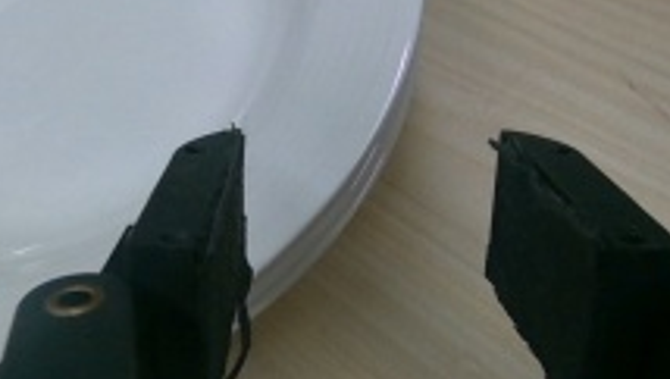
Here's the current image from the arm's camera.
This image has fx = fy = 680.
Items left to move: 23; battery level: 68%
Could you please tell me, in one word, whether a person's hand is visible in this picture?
No
Depth to the spot at 349,258, please.
~18.9 centimeters
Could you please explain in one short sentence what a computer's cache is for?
A cache keeps frequently used data close at hand so it can be accessed faster.
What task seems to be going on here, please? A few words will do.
Picking up a white dish
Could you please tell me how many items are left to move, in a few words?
23 items
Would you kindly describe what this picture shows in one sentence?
Two black gripper fingers are positioned around the rim of what look like stacked white round plates on a light wood-grain surface.
